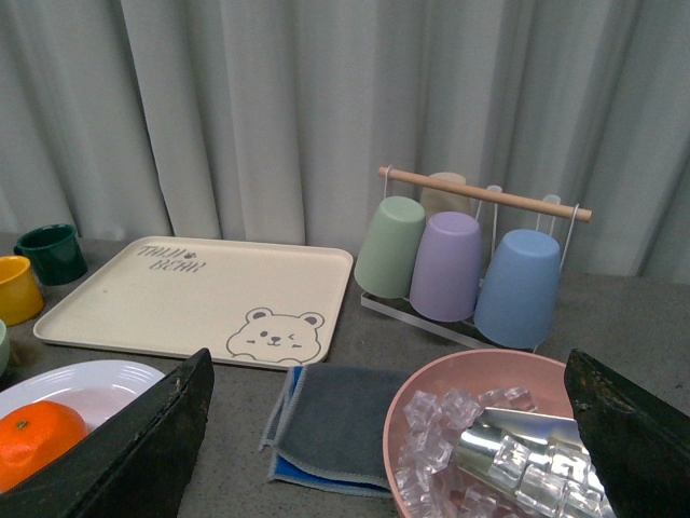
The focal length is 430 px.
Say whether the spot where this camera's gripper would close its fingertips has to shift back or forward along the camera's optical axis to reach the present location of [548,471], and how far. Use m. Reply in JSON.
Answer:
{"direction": "forward", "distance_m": 0.187}

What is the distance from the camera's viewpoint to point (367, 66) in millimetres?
557

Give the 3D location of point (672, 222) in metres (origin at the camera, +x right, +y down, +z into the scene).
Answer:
(0.494, -0.063, 0.642)

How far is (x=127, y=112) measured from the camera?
0.627 metres

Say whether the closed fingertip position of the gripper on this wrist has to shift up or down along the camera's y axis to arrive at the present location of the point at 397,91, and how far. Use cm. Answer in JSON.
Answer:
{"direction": "up", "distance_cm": 25.5}

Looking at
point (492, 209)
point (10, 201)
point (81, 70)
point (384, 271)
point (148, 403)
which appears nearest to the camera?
point (148, 403)

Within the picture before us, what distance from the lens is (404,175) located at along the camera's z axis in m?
0.561

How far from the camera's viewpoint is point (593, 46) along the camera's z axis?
52.0 cm

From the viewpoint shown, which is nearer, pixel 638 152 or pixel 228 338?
pixel 228 338

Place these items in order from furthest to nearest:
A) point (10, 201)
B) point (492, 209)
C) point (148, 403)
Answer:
point (10, 201) → point (492, 209) → point (148, 403)

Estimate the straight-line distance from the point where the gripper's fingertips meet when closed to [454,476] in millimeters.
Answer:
268

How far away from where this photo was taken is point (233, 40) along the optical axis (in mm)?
539

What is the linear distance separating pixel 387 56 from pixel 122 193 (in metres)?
0.477

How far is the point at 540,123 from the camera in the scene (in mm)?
606

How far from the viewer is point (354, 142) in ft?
2.027

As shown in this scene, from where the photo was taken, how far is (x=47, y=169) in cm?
71.1

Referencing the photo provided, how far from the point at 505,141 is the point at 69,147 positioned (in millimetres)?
690

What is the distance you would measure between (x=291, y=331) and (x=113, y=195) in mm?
412

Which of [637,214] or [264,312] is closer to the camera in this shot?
[264,312]

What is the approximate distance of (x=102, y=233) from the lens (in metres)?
0.784

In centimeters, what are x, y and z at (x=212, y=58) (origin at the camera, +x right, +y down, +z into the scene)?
(-18.5, -28.6, 59.4)

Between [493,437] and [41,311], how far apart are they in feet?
1.994

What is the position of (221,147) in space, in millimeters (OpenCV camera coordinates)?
(-191, -180, 660)

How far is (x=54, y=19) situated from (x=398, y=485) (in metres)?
0.692

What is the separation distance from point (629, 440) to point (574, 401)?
0.017 m

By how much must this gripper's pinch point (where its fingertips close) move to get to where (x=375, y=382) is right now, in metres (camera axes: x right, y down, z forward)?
(0.024, 0.102, 0.353)

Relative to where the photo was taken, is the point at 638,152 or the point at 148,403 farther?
the point at 638,152
